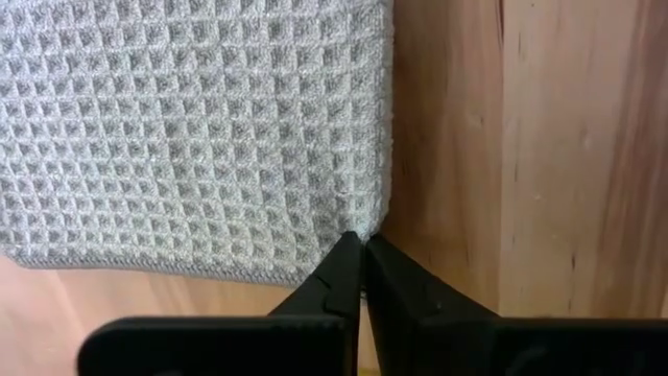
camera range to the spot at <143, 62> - 10 centimeters
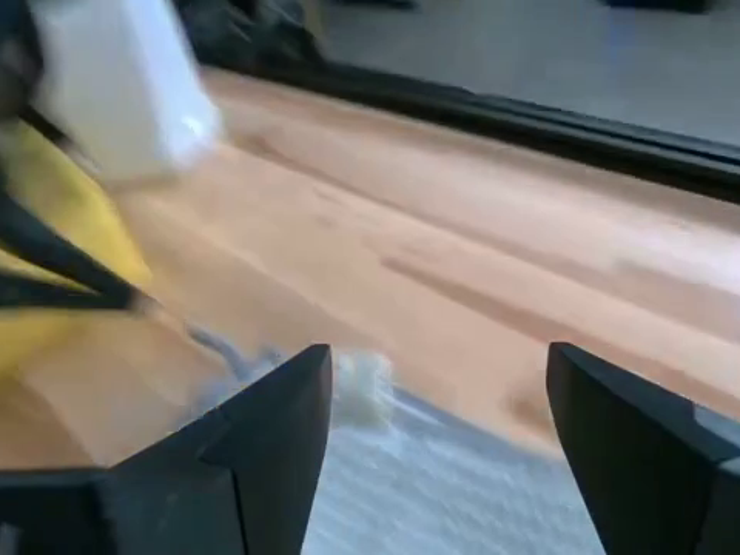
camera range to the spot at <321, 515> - 22 centimeters
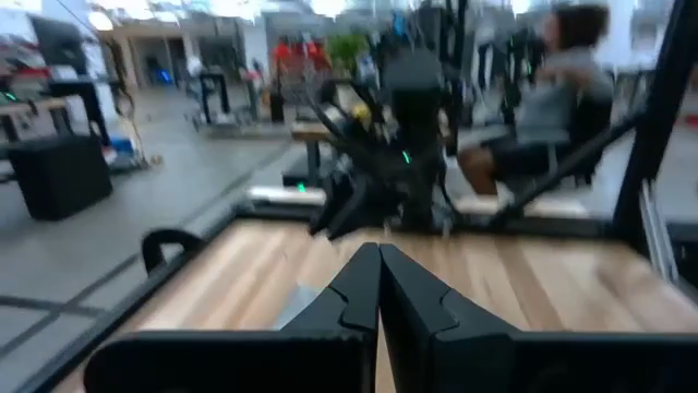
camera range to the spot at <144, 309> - 45 centimeters
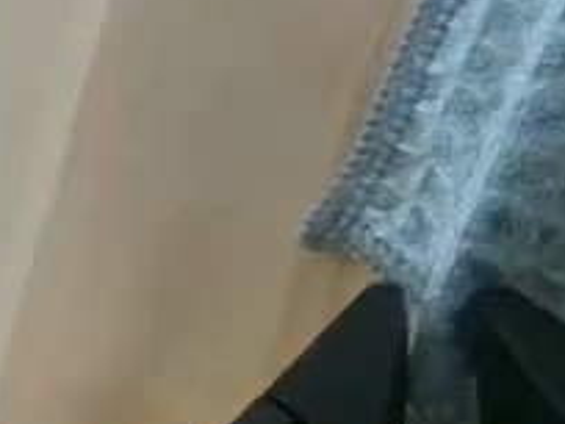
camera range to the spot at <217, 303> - 14 centimeters
